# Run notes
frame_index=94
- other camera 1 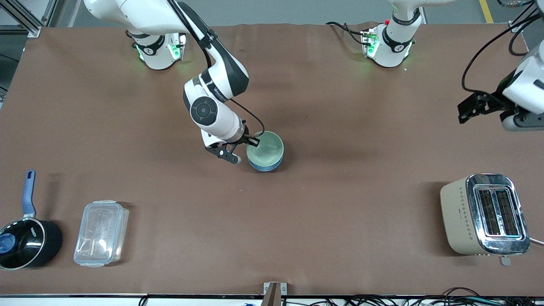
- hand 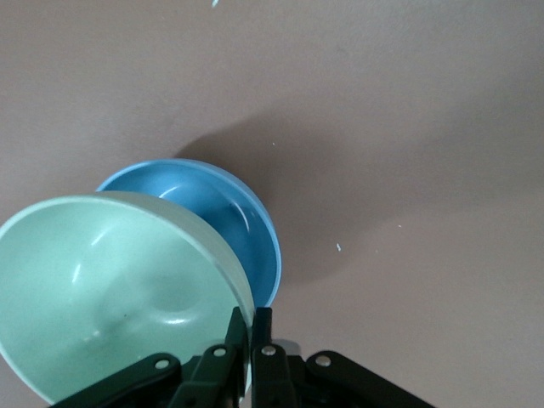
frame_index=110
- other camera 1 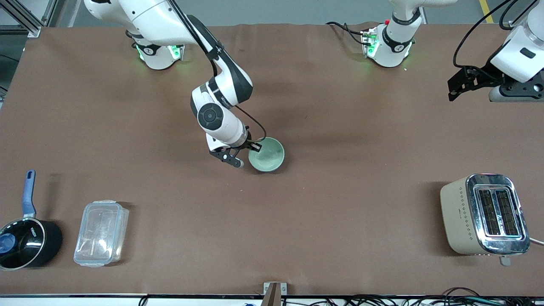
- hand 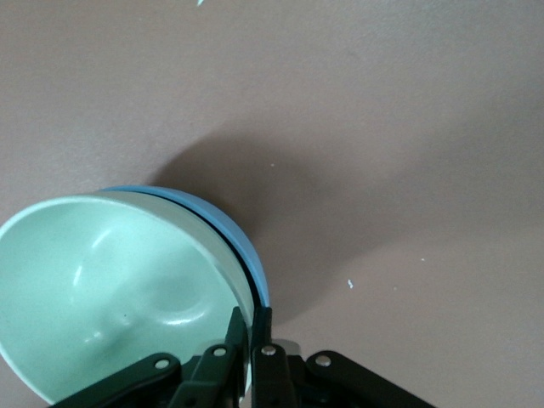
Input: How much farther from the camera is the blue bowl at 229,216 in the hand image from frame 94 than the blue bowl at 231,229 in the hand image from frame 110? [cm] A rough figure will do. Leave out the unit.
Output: 6
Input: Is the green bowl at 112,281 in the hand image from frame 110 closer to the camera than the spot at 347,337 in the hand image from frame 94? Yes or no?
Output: Yes
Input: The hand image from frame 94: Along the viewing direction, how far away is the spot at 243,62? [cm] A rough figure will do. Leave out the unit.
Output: 22
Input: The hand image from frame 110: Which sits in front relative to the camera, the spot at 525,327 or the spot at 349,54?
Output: spot at 349,54
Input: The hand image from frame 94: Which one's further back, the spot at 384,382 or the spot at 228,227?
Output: spot at 228,227
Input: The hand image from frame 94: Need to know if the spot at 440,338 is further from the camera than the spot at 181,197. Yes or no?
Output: Yes
